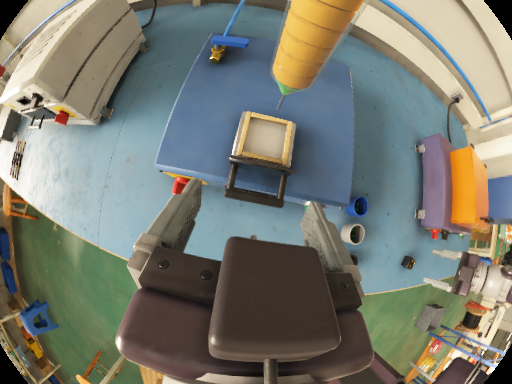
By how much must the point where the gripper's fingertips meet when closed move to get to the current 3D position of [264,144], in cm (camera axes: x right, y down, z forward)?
(1.1, -6.6, 4.9)

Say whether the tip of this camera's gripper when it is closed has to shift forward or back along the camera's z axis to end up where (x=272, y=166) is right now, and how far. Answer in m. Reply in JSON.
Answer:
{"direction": "forward", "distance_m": 0.025}

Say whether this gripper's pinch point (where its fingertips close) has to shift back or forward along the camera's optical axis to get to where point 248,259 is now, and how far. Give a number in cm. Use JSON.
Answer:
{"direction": "back", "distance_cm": 11.0}

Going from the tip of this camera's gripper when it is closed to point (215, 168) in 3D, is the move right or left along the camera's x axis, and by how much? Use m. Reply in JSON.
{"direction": "left", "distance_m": 0.048}

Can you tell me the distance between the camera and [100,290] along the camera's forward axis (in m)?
0.92

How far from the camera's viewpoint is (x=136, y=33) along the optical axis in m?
0.25

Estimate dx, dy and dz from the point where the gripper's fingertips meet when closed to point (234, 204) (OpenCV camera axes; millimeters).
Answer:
(-35, 11, 145)

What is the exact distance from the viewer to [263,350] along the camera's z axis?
0.088 feet

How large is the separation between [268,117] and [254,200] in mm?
102

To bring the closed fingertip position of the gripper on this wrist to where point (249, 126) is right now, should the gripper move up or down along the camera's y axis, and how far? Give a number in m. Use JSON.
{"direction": "up", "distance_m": 0.090}

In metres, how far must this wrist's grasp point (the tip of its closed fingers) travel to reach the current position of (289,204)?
0.17

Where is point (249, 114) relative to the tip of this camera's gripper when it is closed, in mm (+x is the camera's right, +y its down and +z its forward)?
(-7, -104, 44)

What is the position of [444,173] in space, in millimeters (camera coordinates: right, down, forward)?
(478, -47, 272)

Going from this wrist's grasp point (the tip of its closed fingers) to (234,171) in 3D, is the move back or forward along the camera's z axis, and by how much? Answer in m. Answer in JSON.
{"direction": "forward", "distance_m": 0.032}

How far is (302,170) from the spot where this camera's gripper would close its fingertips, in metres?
0.10

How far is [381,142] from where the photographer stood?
349mm

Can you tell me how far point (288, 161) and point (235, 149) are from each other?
64 millimetres

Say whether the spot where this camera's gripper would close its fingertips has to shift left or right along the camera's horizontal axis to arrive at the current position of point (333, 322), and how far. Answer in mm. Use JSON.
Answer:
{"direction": "right", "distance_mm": 20}

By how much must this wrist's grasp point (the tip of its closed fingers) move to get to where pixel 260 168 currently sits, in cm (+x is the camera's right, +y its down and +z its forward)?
(0.6, -3.5, 3.2)
